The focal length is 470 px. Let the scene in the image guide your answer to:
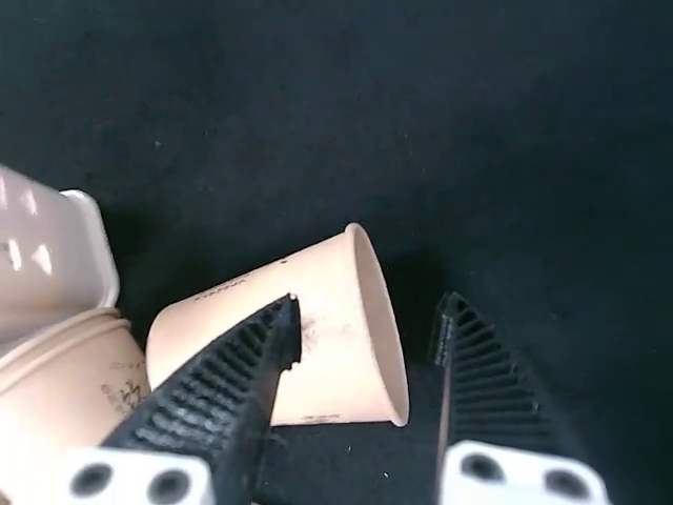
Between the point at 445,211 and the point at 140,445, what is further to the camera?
the point at 445,211

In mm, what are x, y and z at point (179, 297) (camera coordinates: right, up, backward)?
(-89, -23, -250)

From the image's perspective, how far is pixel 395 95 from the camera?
0.248 meters

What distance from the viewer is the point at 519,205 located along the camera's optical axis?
9.07 inches

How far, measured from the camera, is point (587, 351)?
0.710 feet

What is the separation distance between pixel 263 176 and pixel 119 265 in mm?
94

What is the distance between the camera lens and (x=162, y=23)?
274mm

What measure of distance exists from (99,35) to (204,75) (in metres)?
0.073

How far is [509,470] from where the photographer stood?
76 millimetres

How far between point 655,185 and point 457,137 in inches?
3.67

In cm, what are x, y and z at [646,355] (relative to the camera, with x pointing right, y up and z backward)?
(13.3, -4.6, -21.2)

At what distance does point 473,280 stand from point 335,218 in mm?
76

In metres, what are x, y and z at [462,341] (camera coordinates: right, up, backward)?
(0.027, -0.021, -0.111)

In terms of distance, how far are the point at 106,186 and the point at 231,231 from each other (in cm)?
8.1

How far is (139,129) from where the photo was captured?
0.270 m

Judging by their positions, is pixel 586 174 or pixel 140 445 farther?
pixel 586 174

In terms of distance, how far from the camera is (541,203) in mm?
229

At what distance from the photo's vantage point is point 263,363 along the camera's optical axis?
10.7cm

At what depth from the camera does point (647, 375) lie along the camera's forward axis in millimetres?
211

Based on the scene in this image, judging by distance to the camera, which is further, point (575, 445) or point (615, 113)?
point (615, 113)

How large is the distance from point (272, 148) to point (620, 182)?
17.3 cm
